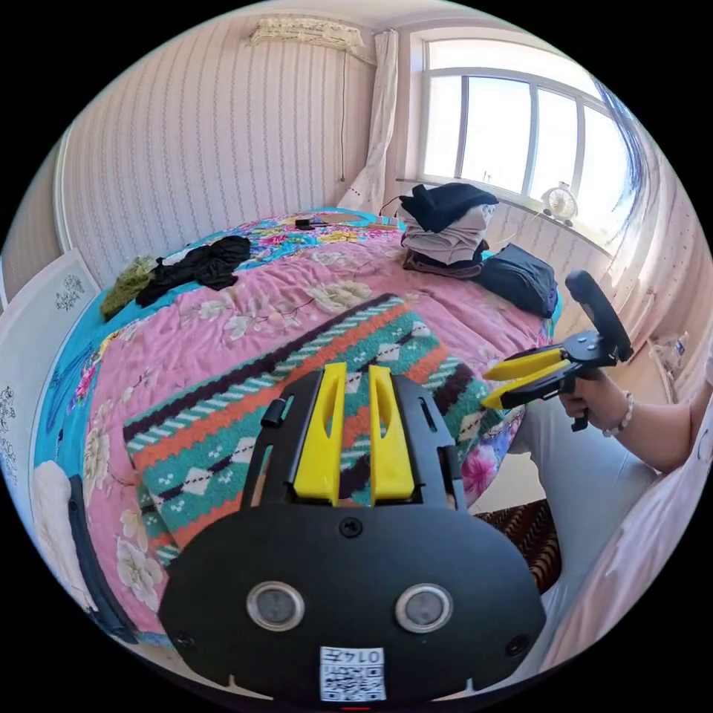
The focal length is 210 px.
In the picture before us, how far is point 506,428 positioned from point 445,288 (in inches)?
16.69

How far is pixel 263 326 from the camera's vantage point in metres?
0.436

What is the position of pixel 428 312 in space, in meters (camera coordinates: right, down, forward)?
(0.165, -0.124, 0.478)

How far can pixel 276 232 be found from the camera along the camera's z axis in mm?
1010

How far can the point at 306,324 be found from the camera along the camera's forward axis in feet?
1.478

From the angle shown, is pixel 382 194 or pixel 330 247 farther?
pixel 382 194

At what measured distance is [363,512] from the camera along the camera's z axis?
0.049m

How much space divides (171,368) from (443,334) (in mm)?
590

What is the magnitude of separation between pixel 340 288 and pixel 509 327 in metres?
0.473

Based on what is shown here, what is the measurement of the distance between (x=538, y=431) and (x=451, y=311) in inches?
13.77

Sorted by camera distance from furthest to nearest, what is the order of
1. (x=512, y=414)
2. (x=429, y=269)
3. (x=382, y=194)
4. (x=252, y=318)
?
1. (x=382, y=194)
2. (x=429, y=269)
3. (x=252, y=318)
4. (x=512, y=414)

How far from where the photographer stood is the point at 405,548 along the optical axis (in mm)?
40

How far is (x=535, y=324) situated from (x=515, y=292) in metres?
0.113

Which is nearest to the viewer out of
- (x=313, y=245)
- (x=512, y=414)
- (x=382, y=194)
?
(x=512, y=414)

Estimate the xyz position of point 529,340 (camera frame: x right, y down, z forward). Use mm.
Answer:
(454, -63, 448)

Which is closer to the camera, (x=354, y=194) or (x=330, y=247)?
(x=330, y=247)

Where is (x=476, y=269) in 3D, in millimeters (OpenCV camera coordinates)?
(383, -309, 585)

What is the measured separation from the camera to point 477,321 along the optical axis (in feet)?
1.529

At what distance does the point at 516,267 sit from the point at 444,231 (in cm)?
26.6

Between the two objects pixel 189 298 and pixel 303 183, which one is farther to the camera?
pixel 303 183

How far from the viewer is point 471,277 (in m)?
0.611

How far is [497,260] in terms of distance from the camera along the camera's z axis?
540 mm

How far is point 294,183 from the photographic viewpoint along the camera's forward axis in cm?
133.0
